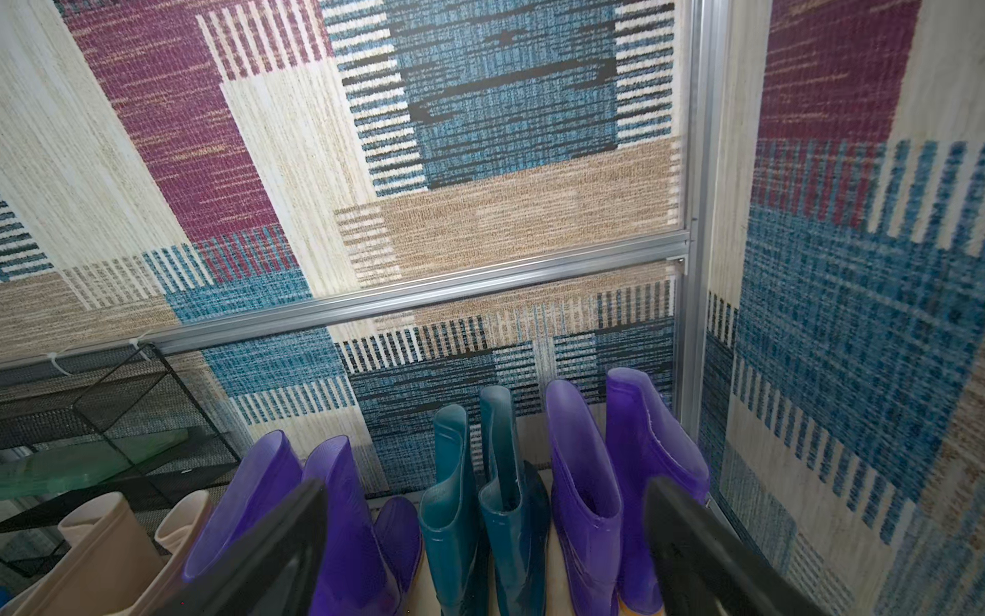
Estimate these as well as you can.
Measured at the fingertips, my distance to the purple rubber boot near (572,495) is 25.5 cm.
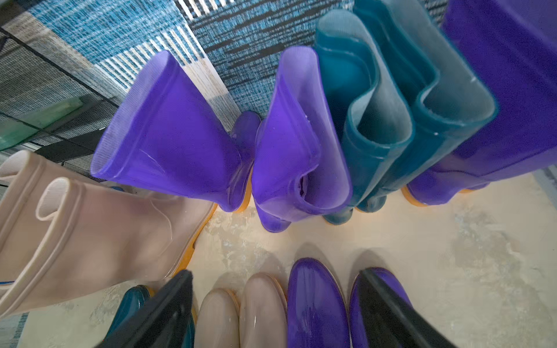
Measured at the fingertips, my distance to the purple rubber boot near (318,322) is 24.9 cm.
